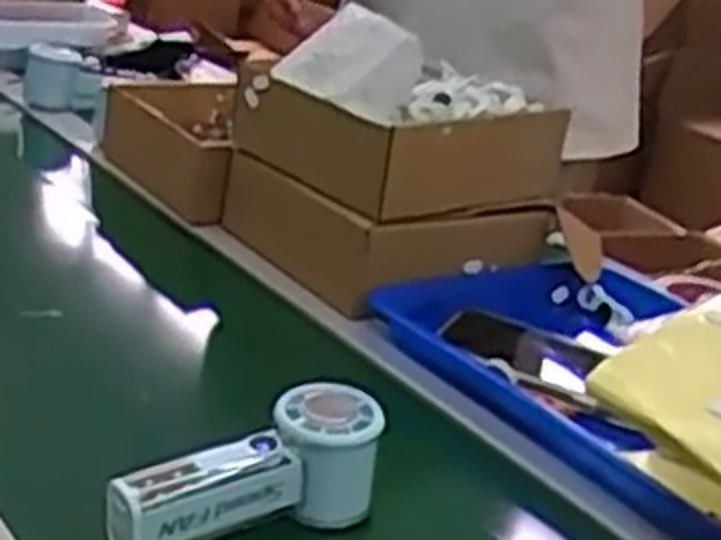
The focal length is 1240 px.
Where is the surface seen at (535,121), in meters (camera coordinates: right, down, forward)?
(0.132, -0.114, 0.960)

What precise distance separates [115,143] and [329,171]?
0.290m

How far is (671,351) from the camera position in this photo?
0.698 metres

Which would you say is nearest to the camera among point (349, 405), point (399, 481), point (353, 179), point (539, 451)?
point (349, 405)

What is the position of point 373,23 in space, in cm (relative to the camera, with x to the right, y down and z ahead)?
(1.0, -18.5, 92.5)

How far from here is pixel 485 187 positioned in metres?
0.976

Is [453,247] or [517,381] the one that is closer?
[517,381]

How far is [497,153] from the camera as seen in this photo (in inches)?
37.55

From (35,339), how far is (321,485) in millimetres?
872

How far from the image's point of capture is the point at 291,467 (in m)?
0.650

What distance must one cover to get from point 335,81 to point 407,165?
9.0cm

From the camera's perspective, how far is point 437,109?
89.4 cm

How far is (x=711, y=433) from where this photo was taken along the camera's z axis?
638 mm

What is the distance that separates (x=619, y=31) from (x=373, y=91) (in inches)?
14.45

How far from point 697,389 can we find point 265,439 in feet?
0.721

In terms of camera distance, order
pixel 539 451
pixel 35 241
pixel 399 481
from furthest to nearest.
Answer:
pixel 35 241, pixel 399 481, pixel 539 451

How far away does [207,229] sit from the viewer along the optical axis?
1.014 metres

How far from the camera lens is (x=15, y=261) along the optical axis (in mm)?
1439

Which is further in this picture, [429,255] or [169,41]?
[169,41]

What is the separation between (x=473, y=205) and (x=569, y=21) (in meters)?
0.285

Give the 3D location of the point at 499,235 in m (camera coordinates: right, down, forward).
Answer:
(0.103, -0.027, 0.951)

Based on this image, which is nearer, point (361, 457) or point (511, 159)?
point (361, 457)

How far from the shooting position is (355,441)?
2.152ft
